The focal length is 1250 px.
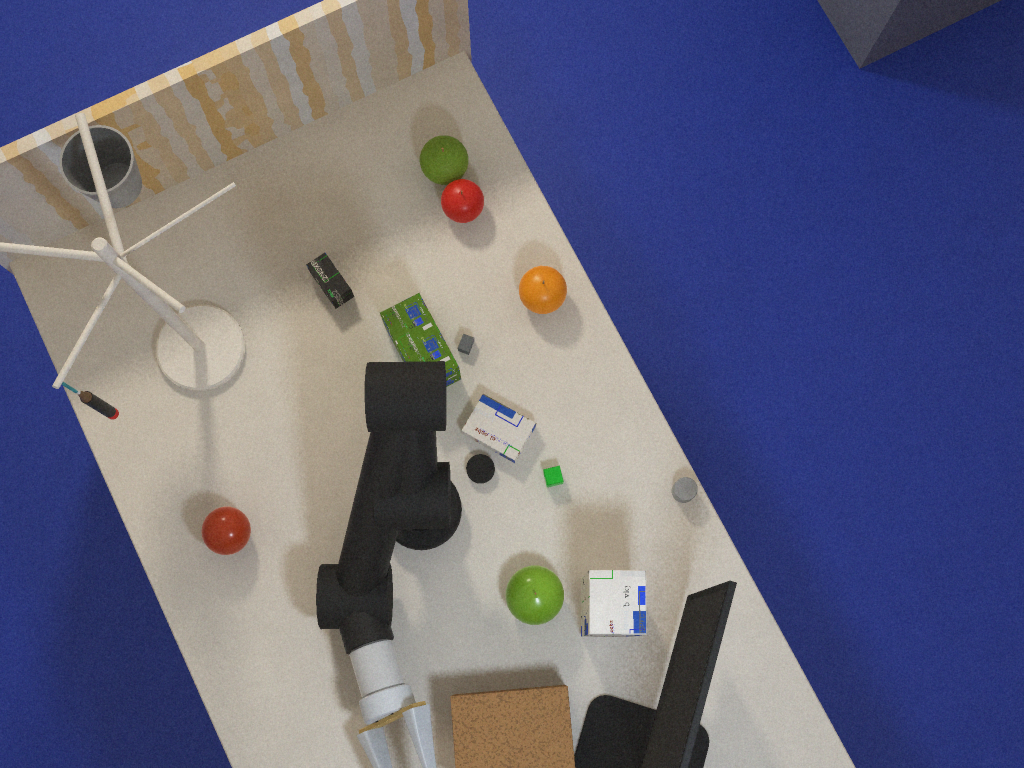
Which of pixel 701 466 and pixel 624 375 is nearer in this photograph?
pixel 624 375

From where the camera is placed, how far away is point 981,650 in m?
2.317

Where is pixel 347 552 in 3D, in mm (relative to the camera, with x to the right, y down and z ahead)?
(-213, 218, 1617)

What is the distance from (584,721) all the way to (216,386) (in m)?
0.699

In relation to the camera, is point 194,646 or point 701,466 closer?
point 194,646

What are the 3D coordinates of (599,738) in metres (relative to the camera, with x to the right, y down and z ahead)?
(0.118, 0.479, 1.687)

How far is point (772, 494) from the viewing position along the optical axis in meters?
2.379

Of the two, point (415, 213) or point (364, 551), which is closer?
point (364, 551)

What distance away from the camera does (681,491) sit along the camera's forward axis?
68.54 inches

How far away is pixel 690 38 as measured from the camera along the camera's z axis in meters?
2.582

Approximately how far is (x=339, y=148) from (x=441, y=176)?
177 millimetres

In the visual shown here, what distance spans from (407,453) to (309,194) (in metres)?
0.528

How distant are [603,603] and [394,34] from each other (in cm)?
84.5

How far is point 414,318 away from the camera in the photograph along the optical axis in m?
1.744

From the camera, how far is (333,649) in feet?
5.649

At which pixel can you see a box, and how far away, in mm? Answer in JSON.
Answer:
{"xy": [330, 280], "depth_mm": 1795}

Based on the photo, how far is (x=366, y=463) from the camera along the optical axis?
1.554 metres

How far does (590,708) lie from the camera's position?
1696mm
